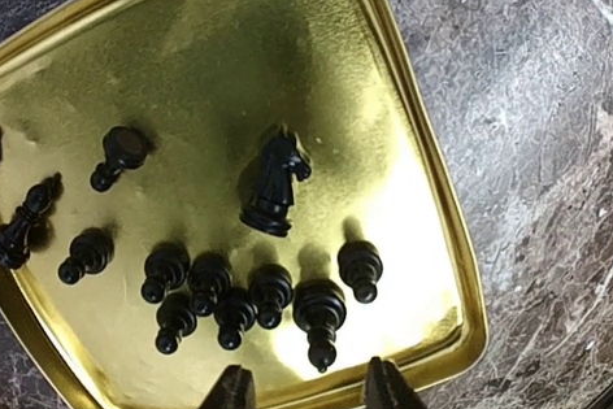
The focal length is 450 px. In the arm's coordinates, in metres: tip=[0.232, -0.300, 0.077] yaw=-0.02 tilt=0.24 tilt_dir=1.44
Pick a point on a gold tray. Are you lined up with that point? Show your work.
Gold tray: pixel (252, 27)
Where the gripper would land: (304, 266)
Gap right in the image ≈ -0.015 m
Gap up in the image ≈ 0.083 m
Image right, in the arm's axes = (cos(yaw), sin(yaw)) = (cos(-0.02), sin(-0.02)) = (1.000, -0.020)
Image up, in the arm's axes = (-sin(yaw), cos(yaw)) = (0.020, 1.000)
Move = gap right * image right + gap up * image up = -0.015 * (1.000, -0.020) + 0.083 * (0.020, 1.000) = (-0.013, 0.083) m
Target = tip + move = (0.232, -0.300) + (-0.013, 0.083) = (0.219, -0.217) m
Length of the move = sqrt((-0.013)^2 + 0.083^2) = 0.084 m
Lined up (within 0.02 m)? 0.084 >= 0.02, so no
